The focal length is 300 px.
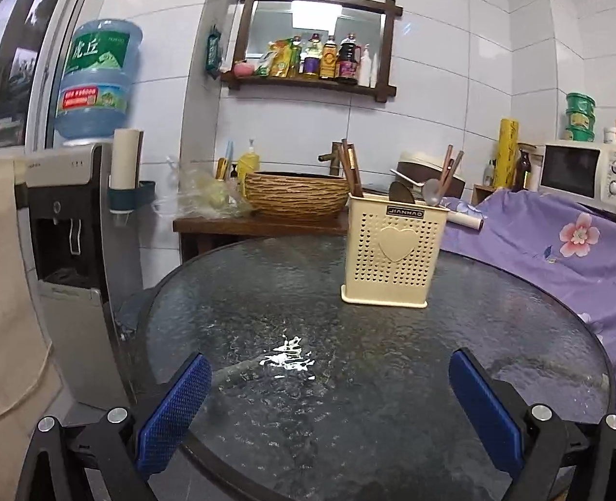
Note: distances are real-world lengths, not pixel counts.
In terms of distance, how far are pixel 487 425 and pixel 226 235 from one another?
0.970 m

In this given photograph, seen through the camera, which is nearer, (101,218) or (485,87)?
(101,218)

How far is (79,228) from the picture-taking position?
67.0 cm

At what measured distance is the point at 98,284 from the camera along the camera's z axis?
0.722 metres

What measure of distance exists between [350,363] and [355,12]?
1.511 metres

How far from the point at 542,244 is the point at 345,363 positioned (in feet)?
3.024

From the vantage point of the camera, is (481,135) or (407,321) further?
(481,135)

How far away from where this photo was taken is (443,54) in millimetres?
1148

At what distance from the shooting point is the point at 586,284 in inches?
21.97

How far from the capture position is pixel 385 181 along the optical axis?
134.3 cm

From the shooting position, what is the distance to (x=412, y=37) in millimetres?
1126

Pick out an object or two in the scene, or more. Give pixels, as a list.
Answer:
- water dispenser [70, 231]

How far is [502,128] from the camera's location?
3.669ft

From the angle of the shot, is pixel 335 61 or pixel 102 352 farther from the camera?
pixel 335 61

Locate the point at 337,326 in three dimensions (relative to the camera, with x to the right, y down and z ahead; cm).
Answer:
(3.7, 9.8, 37.5)

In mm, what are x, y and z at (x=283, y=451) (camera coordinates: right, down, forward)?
(-21, 150, 186)

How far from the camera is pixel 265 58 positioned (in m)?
1.085

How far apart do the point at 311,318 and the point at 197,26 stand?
1017 millimetres
